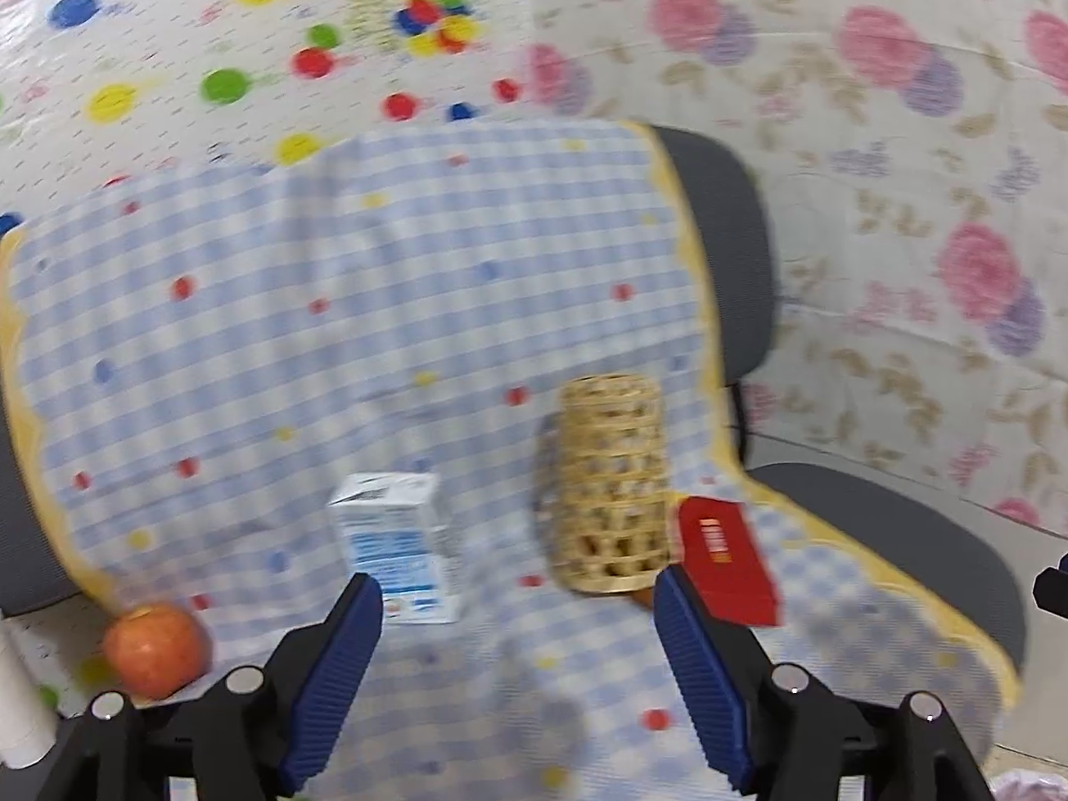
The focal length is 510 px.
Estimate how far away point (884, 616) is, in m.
0.274
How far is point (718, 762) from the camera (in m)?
0.067
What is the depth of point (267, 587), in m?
0.340
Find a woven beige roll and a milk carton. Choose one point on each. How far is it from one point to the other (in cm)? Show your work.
Woven beige roll: pixel (610, 519), depth ≈ 32.5 cm
Milk carton: pixel (393, 523), depth ≈ 31.6 cm
Difference in the image plane ≈ 14.1 cm
Depth difference = 32.5 - 31.6 = 0.9 cm
Straight-line distance = √(difference in the image plane² + depth difference²) = √(14.1² + 0.9²) = 14.1 cm
